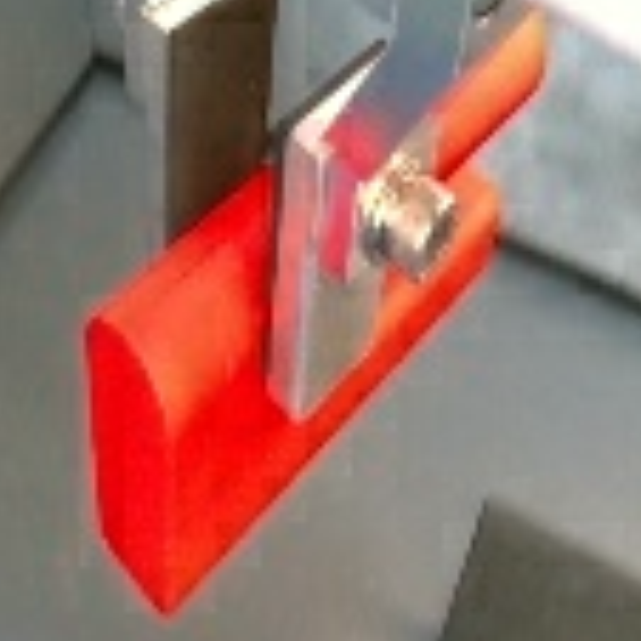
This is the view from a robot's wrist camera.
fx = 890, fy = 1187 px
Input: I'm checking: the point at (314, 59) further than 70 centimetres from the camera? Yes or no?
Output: no
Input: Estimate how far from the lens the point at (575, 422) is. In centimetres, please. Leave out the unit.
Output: 33.8
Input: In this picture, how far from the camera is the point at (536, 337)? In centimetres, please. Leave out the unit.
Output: 35.8
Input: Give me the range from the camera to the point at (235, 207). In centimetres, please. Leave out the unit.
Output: 15.0
